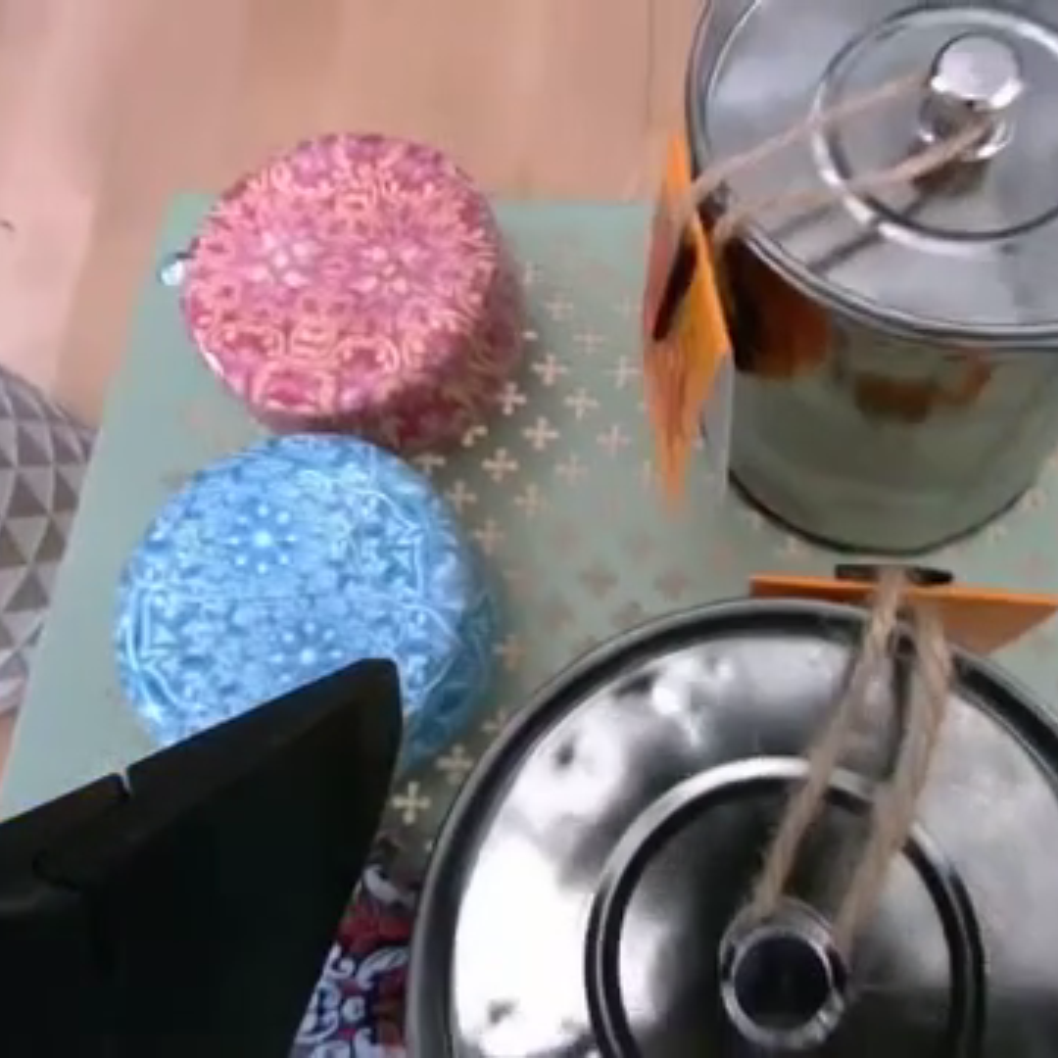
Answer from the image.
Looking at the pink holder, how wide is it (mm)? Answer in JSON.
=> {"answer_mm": 65}
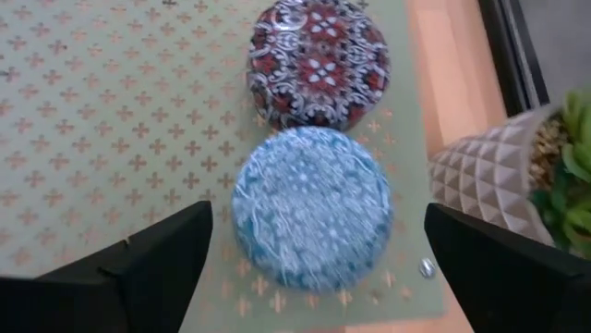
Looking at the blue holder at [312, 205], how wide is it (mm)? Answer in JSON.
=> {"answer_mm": 60}
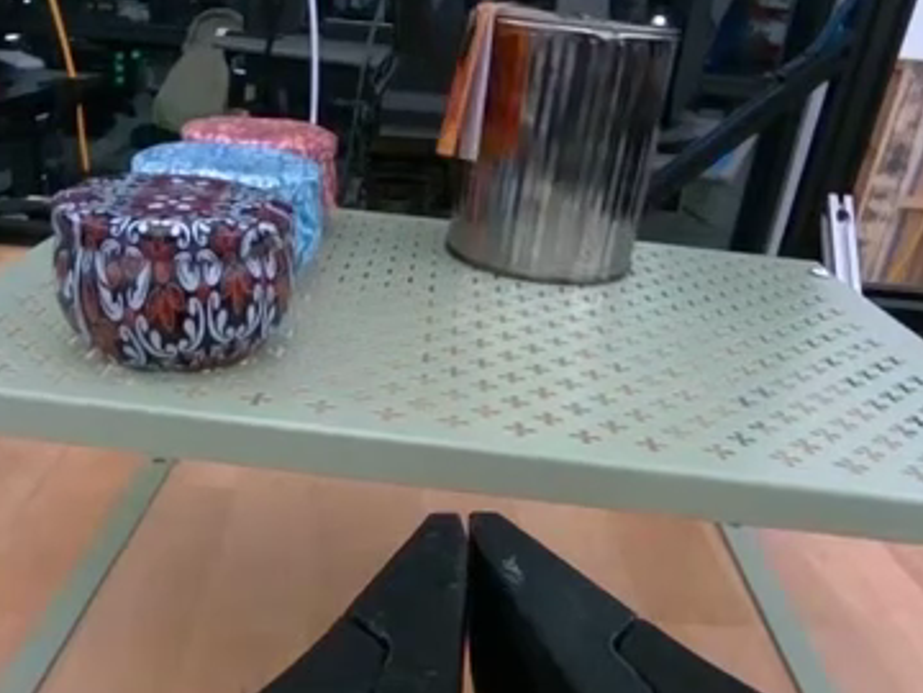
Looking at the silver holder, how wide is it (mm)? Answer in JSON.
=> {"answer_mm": 62}
